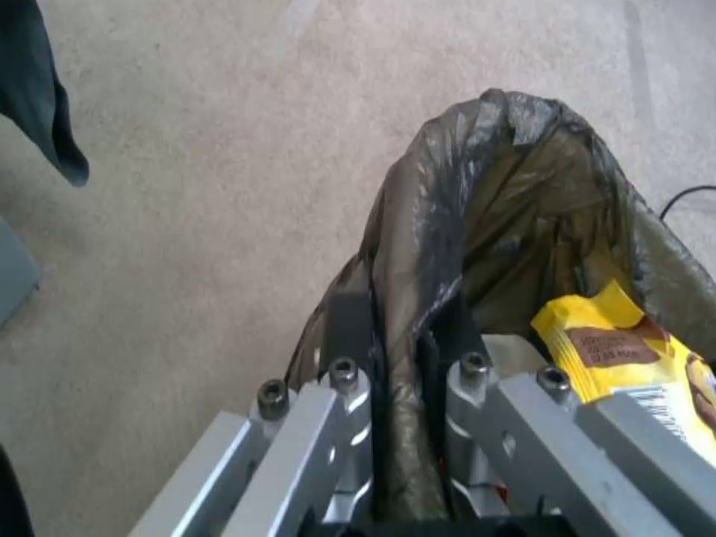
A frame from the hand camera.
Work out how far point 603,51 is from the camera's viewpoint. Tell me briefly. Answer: Depth: 91.4 centimeters.
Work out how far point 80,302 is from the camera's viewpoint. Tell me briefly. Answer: Depth: 40.5 centimeters.
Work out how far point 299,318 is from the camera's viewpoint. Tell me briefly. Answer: Depth: 45.6 centimeters.
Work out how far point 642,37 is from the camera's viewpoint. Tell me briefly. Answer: Depth: 100.0 centimeters.
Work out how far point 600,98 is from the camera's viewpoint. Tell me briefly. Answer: Depth: 82.4 centimeters.
